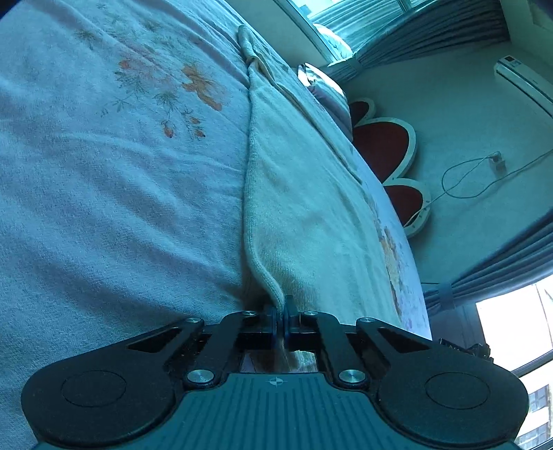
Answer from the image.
**distance the point at (120, 123) and the point at (394, 247)
I need it in meters.**
0.693 m

**Tell me the distance between the point at (270, 107) and the point at (453, 159). I need it in meters.**
1.556 m

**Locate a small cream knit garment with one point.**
no small cream knit garment in this image

